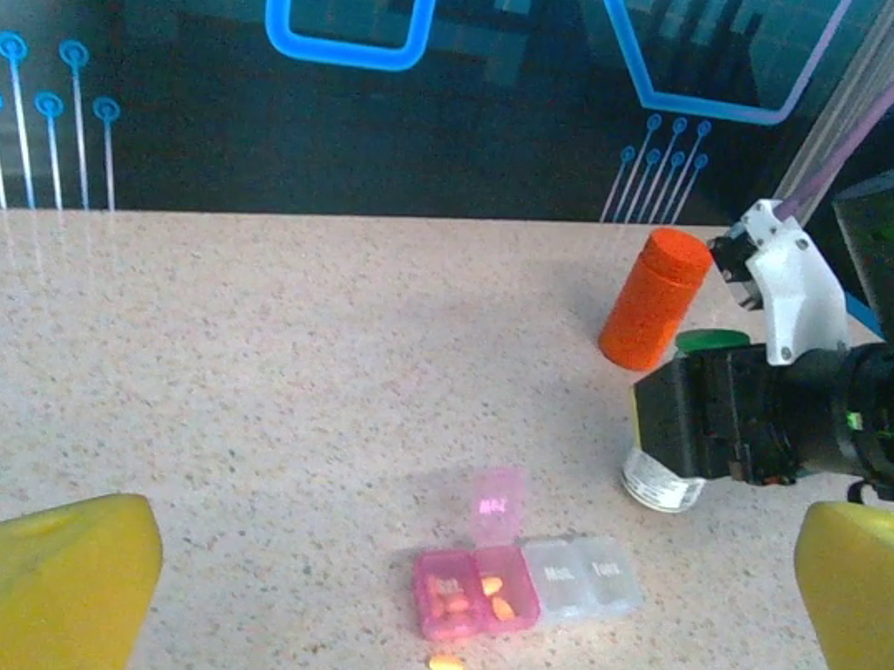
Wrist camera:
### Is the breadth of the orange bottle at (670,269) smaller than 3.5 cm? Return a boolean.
False

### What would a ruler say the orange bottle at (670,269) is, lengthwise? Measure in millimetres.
117 mm

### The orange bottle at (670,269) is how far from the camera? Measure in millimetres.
474 mm

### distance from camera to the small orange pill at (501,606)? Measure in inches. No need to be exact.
12 in

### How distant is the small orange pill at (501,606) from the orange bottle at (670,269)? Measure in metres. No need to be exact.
0.27 m

